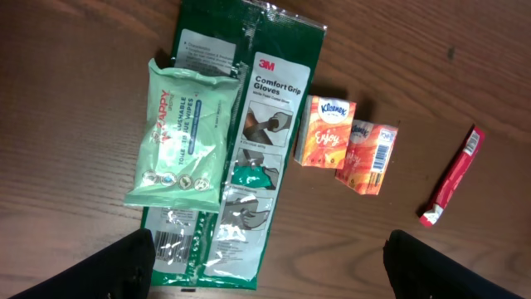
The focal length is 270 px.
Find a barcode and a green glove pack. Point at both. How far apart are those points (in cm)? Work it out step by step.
Barcode: at (172, 243), depth ~ 27.4 cm
Green glove pack: at (251, 42), depth ~ 25.5 cm
Offset across the image ~ 21.4 cm
Depth offset = 27.4 - 25.5 = 1.9 cm
Distance = sqrt(offset across the image**2 + depth offset**2) = sqrt(21.4**2 + 1.9**2) = 21.5 cm
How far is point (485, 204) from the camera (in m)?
0.42
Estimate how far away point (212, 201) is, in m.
0.26
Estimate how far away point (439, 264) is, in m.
0.07
